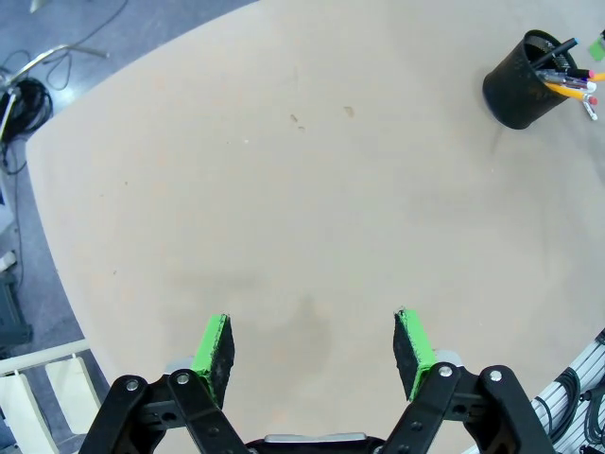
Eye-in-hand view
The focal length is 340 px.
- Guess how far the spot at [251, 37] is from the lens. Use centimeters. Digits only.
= 34.7
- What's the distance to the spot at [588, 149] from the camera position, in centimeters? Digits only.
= 34.2
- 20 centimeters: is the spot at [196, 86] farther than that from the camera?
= yes
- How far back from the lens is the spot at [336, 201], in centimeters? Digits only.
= 33.2
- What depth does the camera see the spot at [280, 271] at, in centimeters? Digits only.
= 32.5
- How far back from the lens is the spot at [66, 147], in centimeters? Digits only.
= 33.3
